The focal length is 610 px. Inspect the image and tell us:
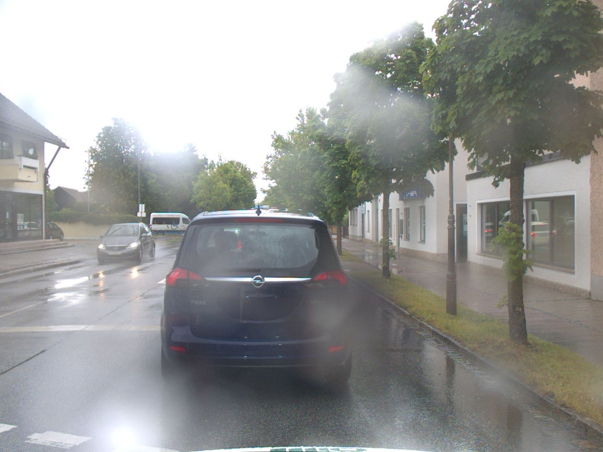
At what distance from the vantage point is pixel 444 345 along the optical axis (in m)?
7.97

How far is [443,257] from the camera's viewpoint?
25.0m

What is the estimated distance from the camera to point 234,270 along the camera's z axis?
5.14m

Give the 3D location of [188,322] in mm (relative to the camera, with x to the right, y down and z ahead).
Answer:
(-955, 778, 5129)

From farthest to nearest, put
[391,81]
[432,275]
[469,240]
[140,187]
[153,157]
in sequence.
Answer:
[153,157], [140,187], [469,240], [432,275], [391,81]

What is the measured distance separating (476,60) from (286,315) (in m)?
3.70

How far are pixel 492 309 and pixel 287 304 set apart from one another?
6.68 meters

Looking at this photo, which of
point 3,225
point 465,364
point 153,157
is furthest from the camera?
point 153,157

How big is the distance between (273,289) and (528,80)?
334 cm

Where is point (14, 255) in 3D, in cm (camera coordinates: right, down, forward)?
(-1372, 132, 2874)

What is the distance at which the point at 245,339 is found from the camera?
5.10 meters

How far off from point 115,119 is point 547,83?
54.4 metres

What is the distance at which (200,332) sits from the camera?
5124 mm

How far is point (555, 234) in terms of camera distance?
14.3 metres

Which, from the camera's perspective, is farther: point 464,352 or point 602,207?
point 602,207

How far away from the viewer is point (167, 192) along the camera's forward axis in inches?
2259

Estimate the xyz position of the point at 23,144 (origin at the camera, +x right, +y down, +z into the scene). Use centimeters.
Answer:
(-1597, -444, 3447)

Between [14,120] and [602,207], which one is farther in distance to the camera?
[14,120]

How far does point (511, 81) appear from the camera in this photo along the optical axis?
6.28m

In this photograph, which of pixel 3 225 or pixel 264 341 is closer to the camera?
pixel 264 341

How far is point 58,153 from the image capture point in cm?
3720

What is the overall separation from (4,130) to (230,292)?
3134cm

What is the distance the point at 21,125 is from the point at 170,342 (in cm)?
3106
